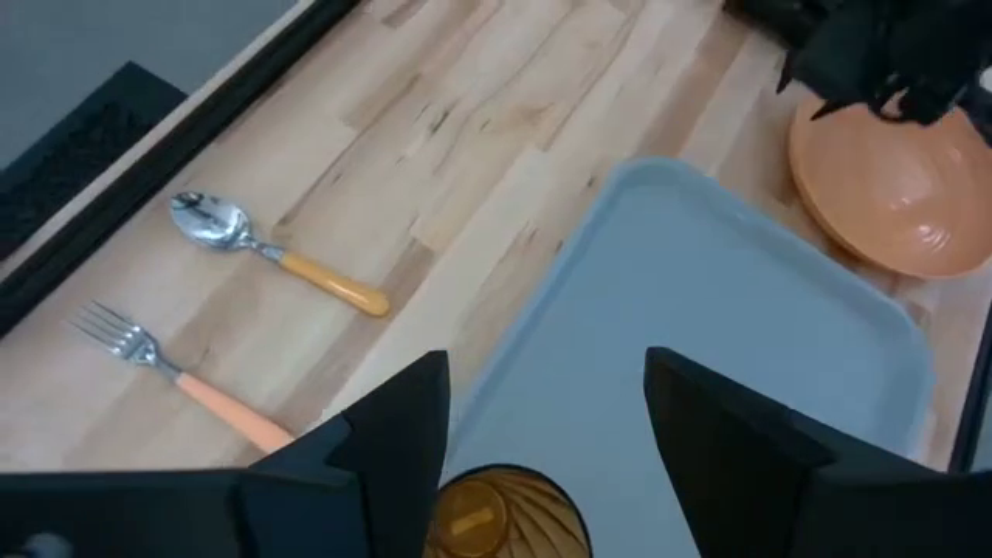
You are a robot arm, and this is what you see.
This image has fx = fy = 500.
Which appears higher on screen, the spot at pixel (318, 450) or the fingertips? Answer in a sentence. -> The fingertips are higher in the image.
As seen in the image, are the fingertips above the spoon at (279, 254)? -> No.
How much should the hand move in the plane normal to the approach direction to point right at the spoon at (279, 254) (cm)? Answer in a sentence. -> Aligning the claw with the spoon at (279, 254) in the tool frame takes 19.7 centimeters to the left and 6.5 centimeters down.
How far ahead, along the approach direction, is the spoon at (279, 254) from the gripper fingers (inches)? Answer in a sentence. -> In the pointing direction, the distance still to close between the jaws and the spoon at (279, 254) is 12.0 inches.
